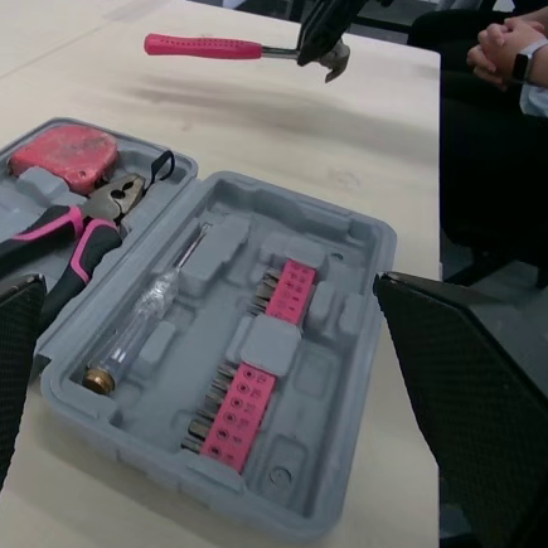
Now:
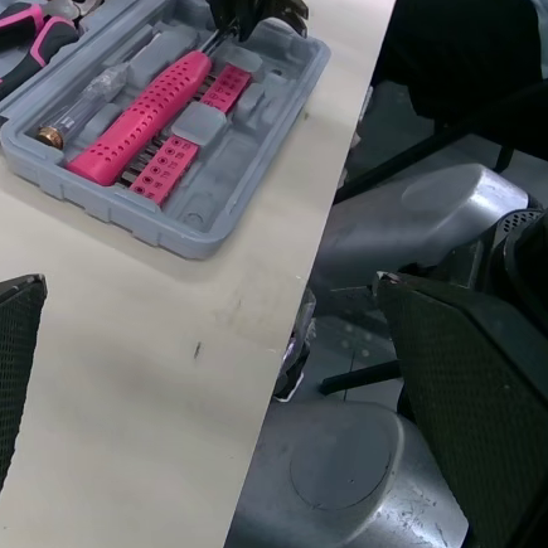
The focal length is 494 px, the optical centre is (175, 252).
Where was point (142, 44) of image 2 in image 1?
[191, 241]
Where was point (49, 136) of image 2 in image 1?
[99, 379]
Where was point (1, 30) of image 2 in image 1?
[39, 240]
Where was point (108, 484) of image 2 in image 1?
out of view
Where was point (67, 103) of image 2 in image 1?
[116, 330]
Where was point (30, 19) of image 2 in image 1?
[70, 224]
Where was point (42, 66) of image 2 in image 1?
[85, 281]
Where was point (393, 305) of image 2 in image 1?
on the gripper
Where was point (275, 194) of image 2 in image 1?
[369, 425]
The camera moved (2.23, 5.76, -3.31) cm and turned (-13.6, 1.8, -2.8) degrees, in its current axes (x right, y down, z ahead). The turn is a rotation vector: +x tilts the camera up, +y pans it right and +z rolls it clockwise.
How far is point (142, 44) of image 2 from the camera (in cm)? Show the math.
Same point in image 1: (191, 241)
Lens distortion: small
With the camera's turn undone = (191, 241) rotated by (13.6, -1.8, 2.8) degrees = (179, 121)
Disparity in y = 121 − 44 = 77 px
Pixels from centre = 121 − 252 = -131 px
Depth = (focal length × move down − pixels from centre × move ahead) ÷ disparity = (494 × 5.76 − (-131) × (-3.31)) ÷ 77 = (2845.44 − 433.61) ÷ 77 = 2411.83 ÷ 77 = 31.3 cm
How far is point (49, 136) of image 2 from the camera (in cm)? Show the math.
Same point in image 1: (99, 379)
Lens distortion: small
With the camera's turn undone = (99, 379) rotated by (13.6, -1.8, 2.8) degrees = (82, 255)
Disparity in y = 255 − 136 = 119 px
Pixels from centre = 255 − 252 = 3 px
Depth = (focal length × move down − pixels from centre × move ahead) ÷ disparity = (494 × 5.76 − 3 × (-3.31)) ÷ 119 = (2845.44 − (-9.93)) ÷ 119 = 2855.37 ÷ 119 = 24.0 cm
